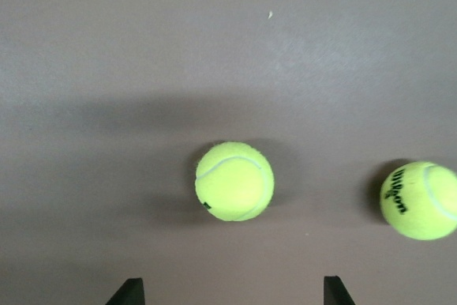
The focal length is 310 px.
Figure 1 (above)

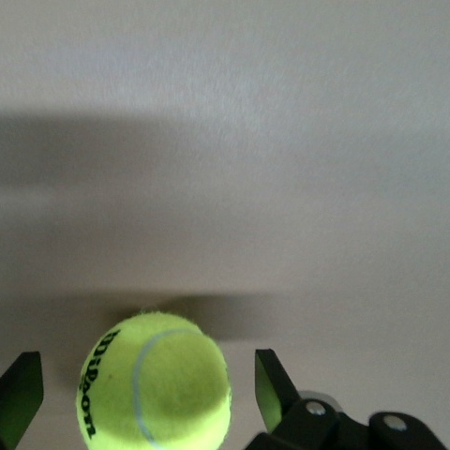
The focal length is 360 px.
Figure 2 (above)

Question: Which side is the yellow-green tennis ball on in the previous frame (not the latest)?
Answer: right

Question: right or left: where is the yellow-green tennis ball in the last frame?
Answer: left

